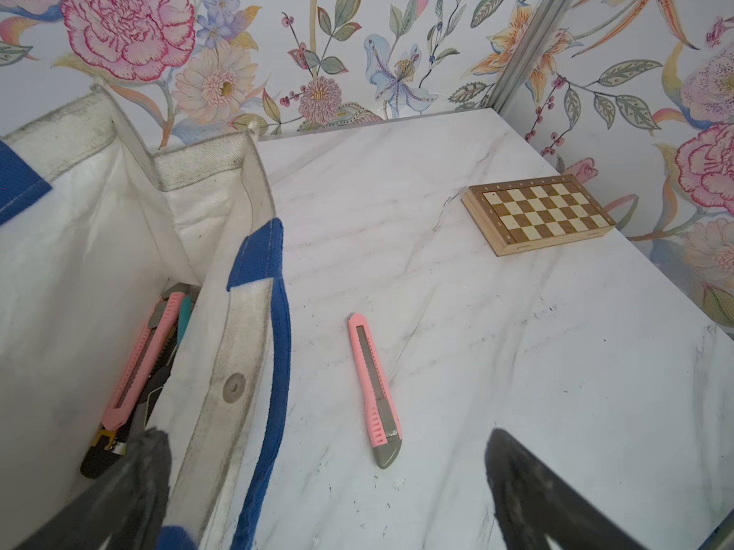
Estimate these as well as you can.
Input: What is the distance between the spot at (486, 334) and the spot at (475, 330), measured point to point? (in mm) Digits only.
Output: 15
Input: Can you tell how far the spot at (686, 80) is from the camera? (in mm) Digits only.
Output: 569
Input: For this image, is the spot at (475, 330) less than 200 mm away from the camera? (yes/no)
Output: No.
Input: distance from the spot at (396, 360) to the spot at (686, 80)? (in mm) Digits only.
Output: 634
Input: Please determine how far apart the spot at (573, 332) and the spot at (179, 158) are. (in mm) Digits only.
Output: 531
